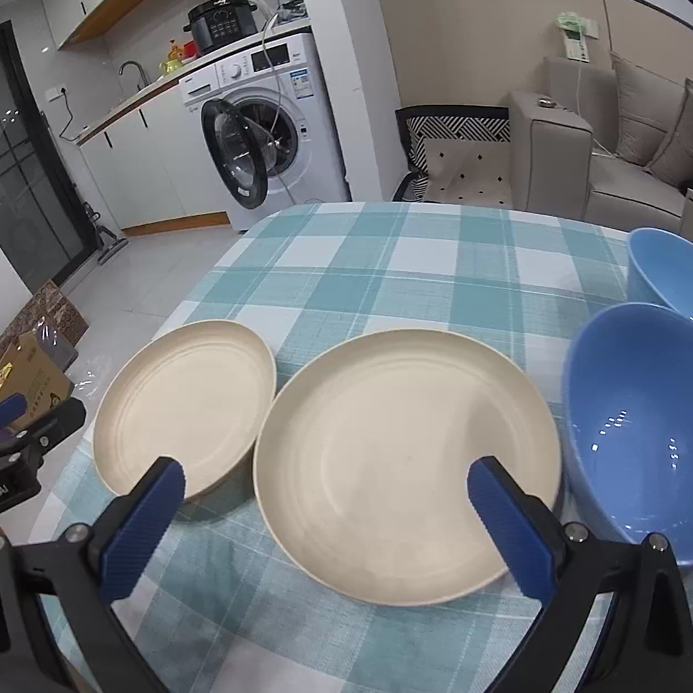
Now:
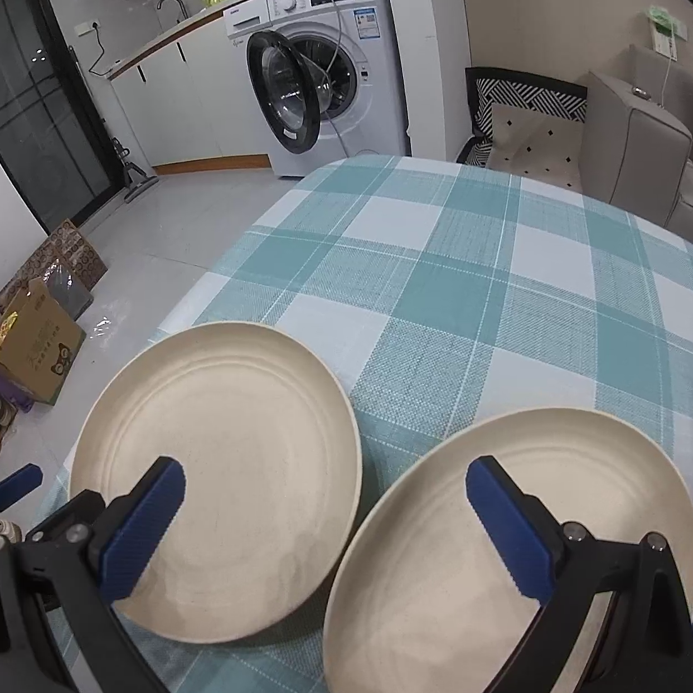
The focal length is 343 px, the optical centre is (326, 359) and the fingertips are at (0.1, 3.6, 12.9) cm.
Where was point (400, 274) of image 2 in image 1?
[310, 284]
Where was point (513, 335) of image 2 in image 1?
[384, 306]
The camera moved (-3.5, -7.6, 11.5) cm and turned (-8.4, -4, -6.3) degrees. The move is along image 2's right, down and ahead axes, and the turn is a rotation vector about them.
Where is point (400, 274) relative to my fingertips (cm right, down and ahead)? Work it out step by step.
In image 1: (310, 284)
Lens distortion: small
With the camera's turn undone = (310, 284) rotated by (8.4, 4, 6.3) degrees = (345, 229)
Disparity in x = 345 − 400 = -55 px
Pixels from centre = 345 − 326 = 19 px
Depth = (focal length × move right − pixels from centre × move ahead) ÷ disparity = (343 × (-3.5) − 19 × 11.5) ÷ (-55) = (-1200.5 − 218.5) ÷ (-55) = -1419 ÷ (-55) = 25.8 cm
Right of the camera ≈ 5.8 cm
Down from the camera ≈ -6.6 cm
Offset = (right, down, depth) − fingertips = (5.8, -6.6, 25.8) − (0.1, 3.6, 12.9) = (5.7, -10.2, 12.9) cm
If I closed now, would that point be between the fingertips? no
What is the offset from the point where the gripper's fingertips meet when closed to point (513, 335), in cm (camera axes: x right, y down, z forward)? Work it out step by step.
In image 1: (384, 306)
Lens distortion: too large to triangulate
Depth by eye ≈ 20.0 cm
Right of the camera ≈ 12.3 cm
Down from the camera ≈ -1.6 cm
Offset = (right, down, depth) − fingertips = (12.3, -1.6, 20.0) − (0.1, 3.6, 12.9) = (12.2, -5.2, 7.1) cm
If I closed now, would that point be between the fingertips? no
